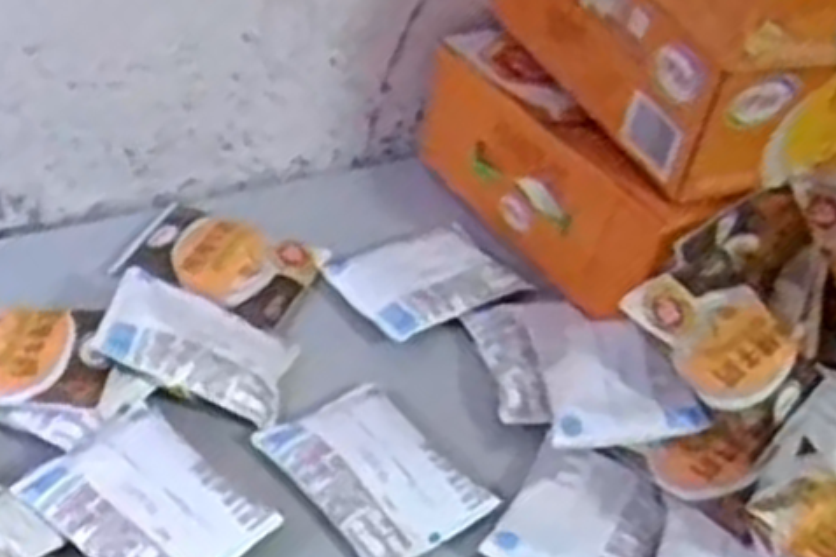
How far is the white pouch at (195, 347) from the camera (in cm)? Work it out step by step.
Edges: (102, 319), (279, 402)
Actual size ≈ 13.2 cm
Size in the image = √((279 − 102)² + (402 − 319)²) = 195 px
Focal length ≈ 1410 px
Distance from the camera = focal length × actual size ÷ size in the image = 1410 × 13.2 ÷ 195 = 95.4 cm
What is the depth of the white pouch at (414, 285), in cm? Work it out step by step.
Edges: (322, 272), (531, 287)
Actual size ≈ 15.3 cm
Size in the image = √((531 − 322)² + (287 − 272)²) = 210 px
Distance from the camera = focal length × actual size ÷ size in the image = 1410 × 15.3 ÷ 210 = 102.7 cm
